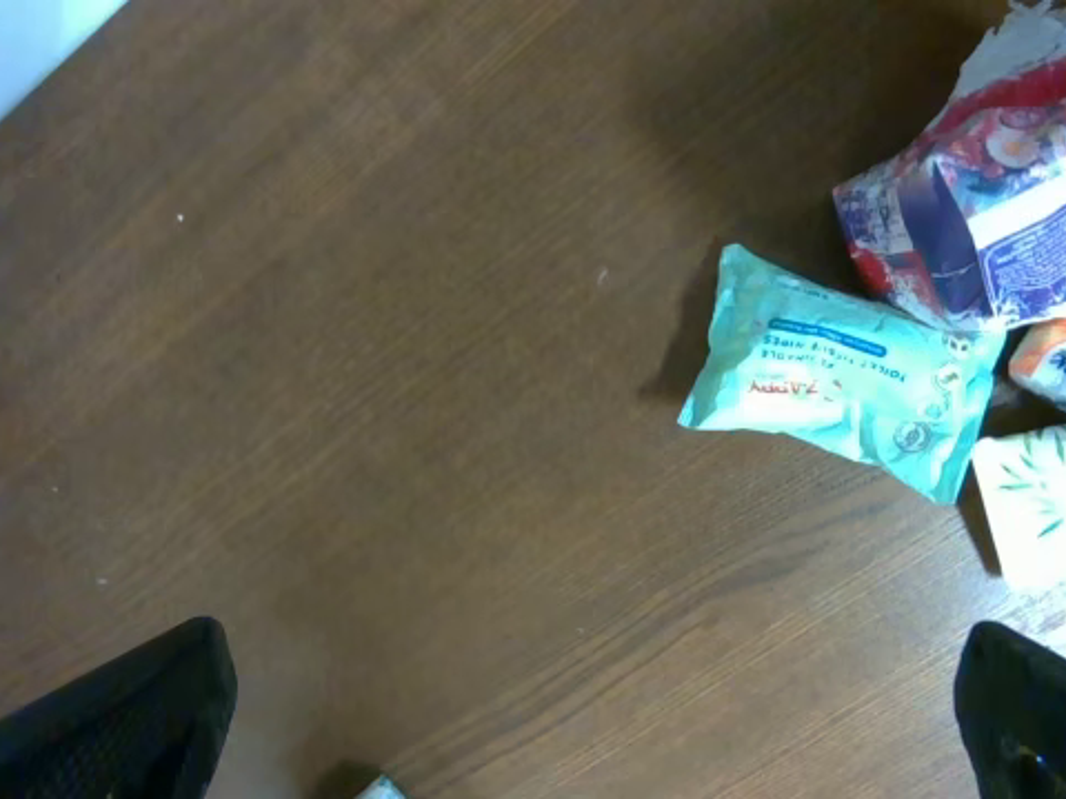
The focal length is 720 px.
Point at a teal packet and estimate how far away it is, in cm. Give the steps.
Location: (831, 373)
Opposite edges: (709, 335), (981, 416)
Span in pixels = √((981 - 709)² + (416 - 335)²) = 284 px
Real span ≈ 11.7 cm
Depth = focal length · real span / span in pixels = 720 · 11.7 / 284 = 29.7 cm
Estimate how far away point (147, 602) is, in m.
0.382
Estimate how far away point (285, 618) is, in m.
0.373
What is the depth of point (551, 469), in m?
0.353
